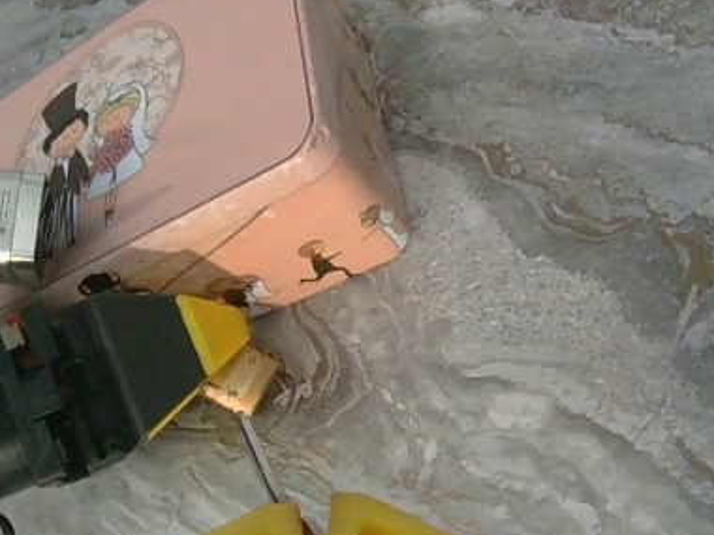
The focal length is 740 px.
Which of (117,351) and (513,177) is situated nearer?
(117,351)

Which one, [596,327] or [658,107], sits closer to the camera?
[596,327]

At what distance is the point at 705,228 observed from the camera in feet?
0.914

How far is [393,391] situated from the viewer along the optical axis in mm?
309

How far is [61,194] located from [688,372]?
28.1 centimetres

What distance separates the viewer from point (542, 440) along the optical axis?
270 mm

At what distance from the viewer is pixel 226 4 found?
0.356 meters

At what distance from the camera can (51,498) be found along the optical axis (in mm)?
376

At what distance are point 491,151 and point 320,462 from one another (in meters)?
0.161

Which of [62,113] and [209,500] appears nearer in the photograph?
[209,500]

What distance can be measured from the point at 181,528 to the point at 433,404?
0.428 feet

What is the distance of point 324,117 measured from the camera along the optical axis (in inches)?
11.18

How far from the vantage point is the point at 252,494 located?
0.318 m

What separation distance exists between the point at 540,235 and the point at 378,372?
8.9 cm

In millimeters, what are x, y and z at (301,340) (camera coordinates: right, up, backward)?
(-27, -34, -345)

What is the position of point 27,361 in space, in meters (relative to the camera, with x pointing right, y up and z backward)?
(-0.122, -0.035, -0.262)

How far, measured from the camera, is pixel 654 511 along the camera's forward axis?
242 mm

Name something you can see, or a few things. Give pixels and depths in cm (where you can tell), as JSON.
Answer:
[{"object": "padlock", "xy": [248, 376], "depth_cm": 32.3}, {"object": "key", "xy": [260, 464]}, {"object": "pink tin", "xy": [207, 111], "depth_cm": 32.0}]
